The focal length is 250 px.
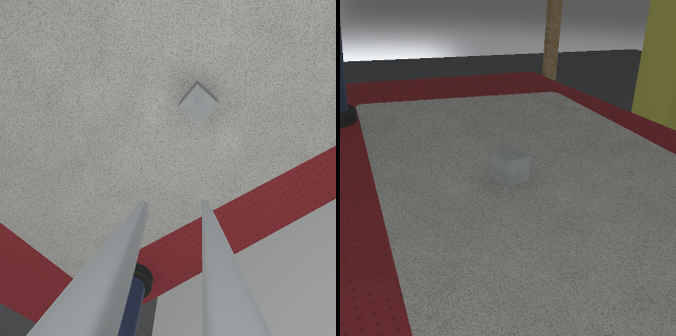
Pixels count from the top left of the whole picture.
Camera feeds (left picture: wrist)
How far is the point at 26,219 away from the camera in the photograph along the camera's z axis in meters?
0.449

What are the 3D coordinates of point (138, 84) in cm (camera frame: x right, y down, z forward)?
(-3.5, -10.6, 32.7)

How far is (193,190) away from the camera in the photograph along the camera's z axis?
1.280 ft

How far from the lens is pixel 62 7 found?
11.77 inches

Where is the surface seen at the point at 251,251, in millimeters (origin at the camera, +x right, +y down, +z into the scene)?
(263, 262, 751)

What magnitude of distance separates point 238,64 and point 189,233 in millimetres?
277

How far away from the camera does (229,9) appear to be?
0.909 ft

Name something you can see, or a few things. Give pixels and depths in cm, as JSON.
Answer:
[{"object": "cube", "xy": [198, 103], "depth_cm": 29.4}]

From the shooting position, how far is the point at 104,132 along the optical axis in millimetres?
362

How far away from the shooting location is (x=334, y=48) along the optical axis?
0.916 ft

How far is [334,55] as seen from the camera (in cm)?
28.3

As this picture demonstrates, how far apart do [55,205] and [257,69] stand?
366 mm

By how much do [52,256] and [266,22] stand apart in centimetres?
50.1

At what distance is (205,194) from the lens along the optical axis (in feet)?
1.282
